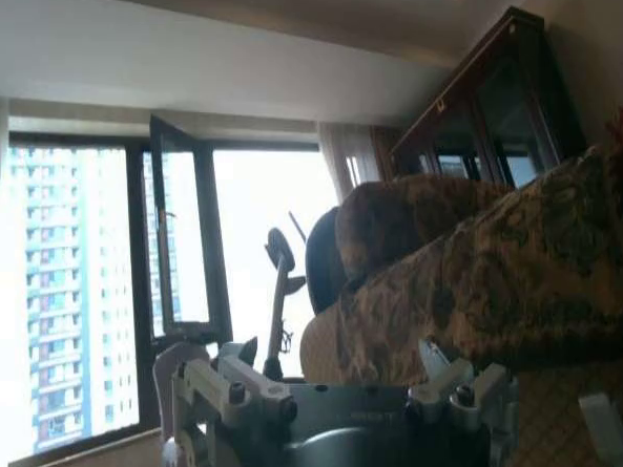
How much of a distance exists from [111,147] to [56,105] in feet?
1.410

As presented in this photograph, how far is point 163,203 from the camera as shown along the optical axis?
2.718m

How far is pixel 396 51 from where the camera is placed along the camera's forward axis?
9.150 ft

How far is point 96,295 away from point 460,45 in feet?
11.213

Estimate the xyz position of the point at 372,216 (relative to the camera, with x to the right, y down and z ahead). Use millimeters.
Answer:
(185, -39, 1036)

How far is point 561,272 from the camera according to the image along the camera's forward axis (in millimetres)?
406

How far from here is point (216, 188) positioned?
321.9 centimetres

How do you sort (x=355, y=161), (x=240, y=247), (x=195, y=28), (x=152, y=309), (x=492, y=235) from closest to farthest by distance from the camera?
(x=492, y=235)
(x=195, y=28)
(x=152, y=309)
(x=240, y=247)
(x=355, y=161)

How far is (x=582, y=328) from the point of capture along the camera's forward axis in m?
0.384

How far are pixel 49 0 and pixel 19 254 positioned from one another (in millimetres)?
1344

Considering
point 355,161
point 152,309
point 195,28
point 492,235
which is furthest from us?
point 355,161

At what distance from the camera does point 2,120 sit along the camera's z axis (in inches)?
95.86

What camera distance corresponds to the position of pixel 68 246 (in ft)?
8.398

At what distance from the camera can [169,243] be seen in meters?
2.670

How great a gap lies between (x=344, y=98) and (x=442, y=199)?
2157mm

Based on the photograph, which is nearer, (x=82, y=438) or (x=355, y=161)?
(x=82, y=438)

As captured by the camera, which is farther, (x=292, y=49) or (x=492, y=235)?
(x=292, y=49)

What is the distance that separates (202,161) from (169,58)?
958 mm

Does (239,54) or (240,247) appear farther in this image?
(240,247)

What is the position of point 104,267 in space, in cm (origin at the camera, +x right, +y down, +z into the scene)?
(-157.7, 19.2, 263.7)

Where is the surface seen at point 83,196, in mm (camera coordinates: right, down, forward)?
(-1779, -215, 2705)

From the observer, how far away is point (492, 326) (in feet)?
1.548

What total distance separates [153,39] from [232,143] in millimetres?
1252
